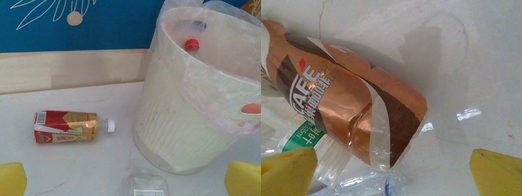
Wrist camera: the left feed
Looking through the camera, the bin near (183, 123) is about thirty-five centimetres away.
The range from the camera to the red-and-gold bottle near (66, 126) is forty-three centimetres.
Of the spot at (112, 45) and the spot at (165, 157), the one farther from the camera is the spot at (112, 45).
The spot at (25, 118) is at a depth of forty-nine centimetres.
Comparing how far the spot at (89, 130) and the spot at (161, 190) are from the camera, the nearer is the spot at (161, 190).
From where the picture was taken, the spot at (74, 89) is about sixty centimetres away.
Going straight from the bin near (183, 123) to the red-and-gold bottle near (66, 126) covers twenty-five centimetres.
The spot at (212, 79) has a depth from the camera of twenty-seven centimetres.
